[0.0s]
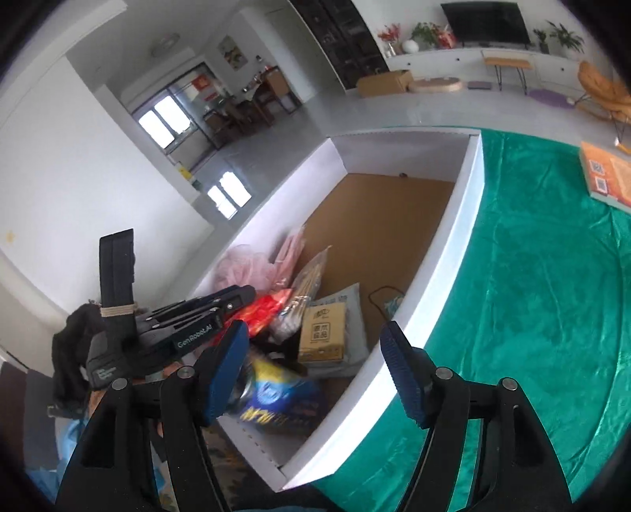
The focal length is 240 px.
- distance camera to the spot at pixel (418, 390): 0.07 m
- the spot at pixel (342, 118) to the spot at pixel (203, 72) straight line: 4.01 m
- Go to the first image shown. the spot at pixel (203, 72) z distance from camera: 3.73 m
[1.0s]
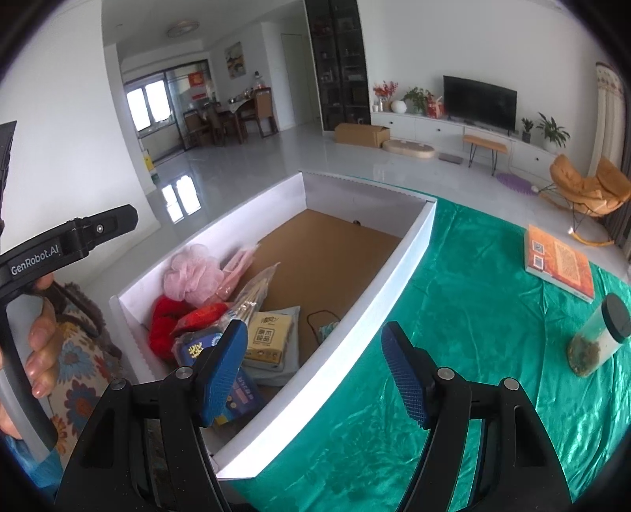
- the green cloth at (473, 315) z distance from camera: 0.31 m
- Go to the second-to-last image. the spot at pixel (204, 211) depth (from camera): 2.57 m
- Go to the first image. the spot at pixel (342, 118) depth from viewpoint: 2.30 m
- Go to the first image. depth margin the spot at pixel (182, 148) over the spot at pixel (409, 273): 3.89 m
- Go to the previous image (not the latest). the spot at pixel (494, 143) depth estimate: 0.35 m
